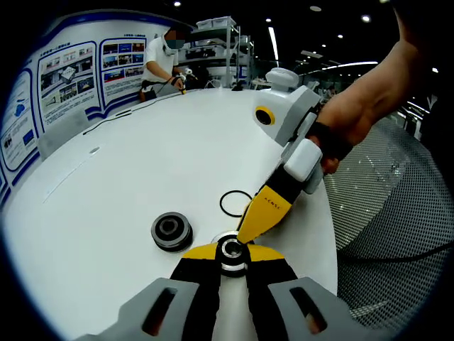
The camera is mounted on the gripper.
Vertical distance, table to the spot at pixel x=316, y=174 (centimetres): 6.8
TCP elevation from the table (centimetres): 2.5
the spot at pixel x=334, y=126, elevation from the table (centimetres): 10.7
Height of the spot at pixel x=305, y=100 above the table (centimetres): 12.6
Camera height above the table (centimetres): 14.2
